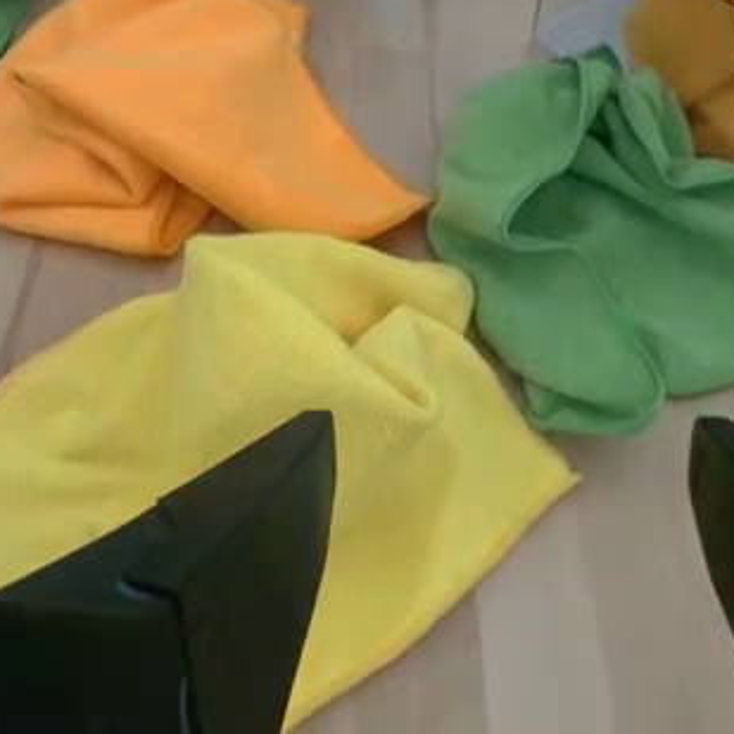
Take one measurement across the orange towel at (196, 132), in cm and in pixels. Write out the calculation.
True size ≈ 16.7 cm
Endpoints: (34, 234), (306, 64)
Size in the image = √((306 - 34)² + (234 - 64)²) = 321 px
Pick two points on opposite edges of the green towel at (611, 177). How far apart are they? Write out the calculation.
True size ≈ 18.2 cm
Endpoints: (549, 65), (726, 385)
Size in the image = √((726 - 549)² + (385 - 65)²) = 366 px
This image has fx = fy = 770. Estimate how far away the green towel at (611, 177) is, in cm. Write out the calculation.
Distance from the camera = focal length · true size / size in the image = 770 · 18.2 / 366 = 38.3 cm
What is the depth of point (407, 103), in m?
0.45
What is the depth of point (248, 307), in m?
0.25
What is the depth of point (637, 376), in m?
0.32
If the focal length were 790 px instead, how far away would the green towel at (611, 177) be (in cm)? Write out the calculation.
Distance from the camera = focal length · true size / size in the image = 790 · 18.2 / 366 = 39.3 cm
